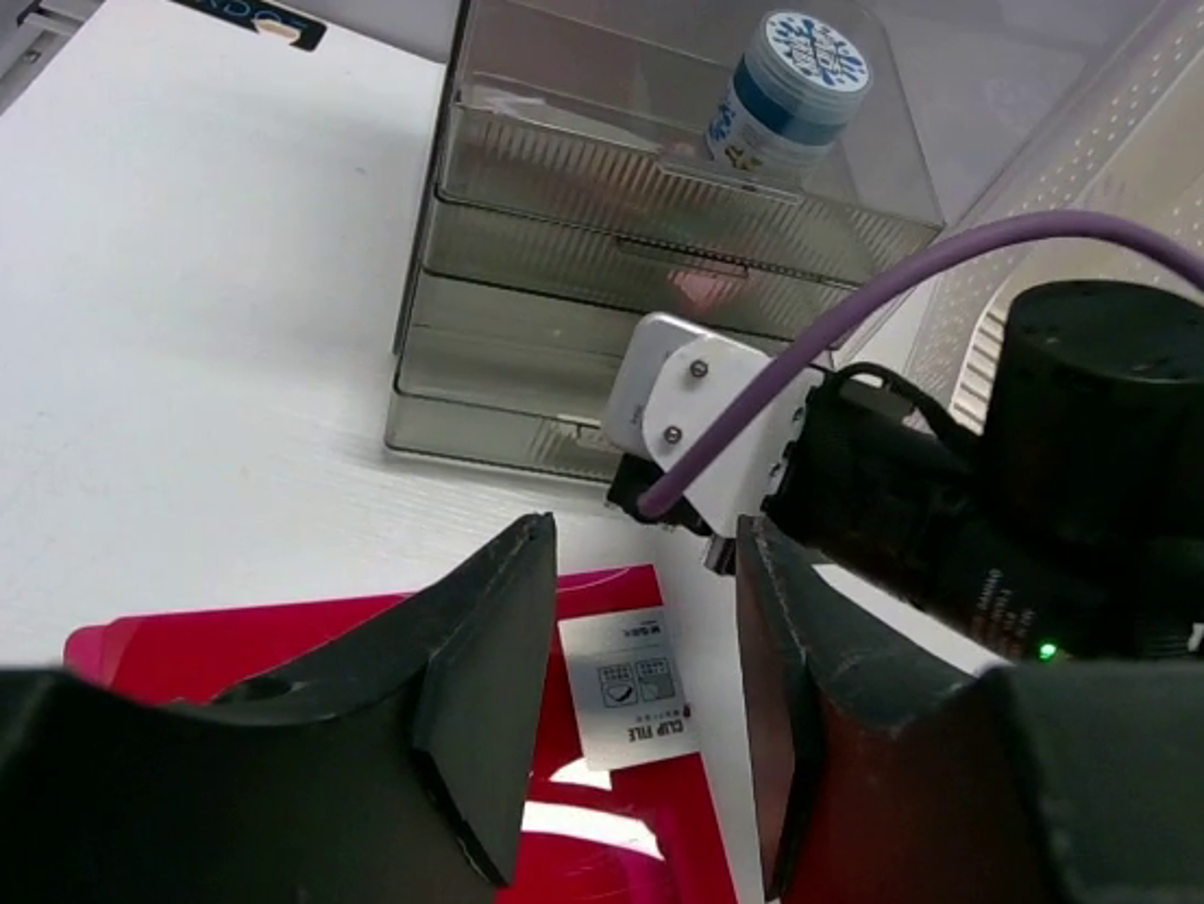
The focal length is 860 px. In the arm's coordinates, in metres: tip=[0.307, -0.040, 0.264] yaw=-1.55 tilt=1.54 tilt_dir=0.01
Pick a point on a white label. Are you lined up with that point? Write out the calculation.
White label: at (628, 687)
Going straight down, the gripper lands at: (412, 834)
Error right in the picture ~ 0.082 m
Error up in the picture ~ 0.068 m
Picture right, in the arm's axes = (cos(yaw), sin(yaw)) = (cos(-1.55), sin(-1.55)) = (0.021, -1.000)
Picture up, in the arm's axes = (-sin(yaw), cos(yaw)) = (1.000, 0.021)
Move = error right * picture right + error up * picture up = 0.082 * (0.021, -1.000) + 0.068 * (1.000, 0.021) = (0.070, -0.081) m
Goal = tip + move = (0.307, -0.040) + (0.070, -0.081) = (0.377, -0.121) m
Distance to move = sqrt(0.070**2 + (-0.081)**2) = 0.107 m
Lined up (within 0.02 m)? 0.107 >= 0.02, so no
